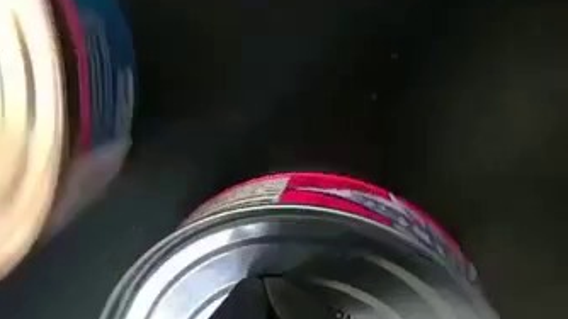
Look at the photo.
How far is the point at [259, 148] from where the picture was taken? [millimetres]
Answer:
117mm.
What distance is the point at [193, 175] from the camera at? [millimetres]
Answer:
121mm.
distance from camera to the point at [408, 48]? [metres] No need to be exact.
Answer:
0.11m.
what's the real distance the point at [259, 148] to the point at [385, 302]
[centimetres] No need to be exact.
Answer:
4cm.
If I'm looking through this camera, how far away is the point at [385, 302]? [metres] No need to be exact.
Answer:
0.10m.
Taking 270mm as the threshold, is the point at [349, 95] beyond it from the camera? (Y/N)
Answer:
N.
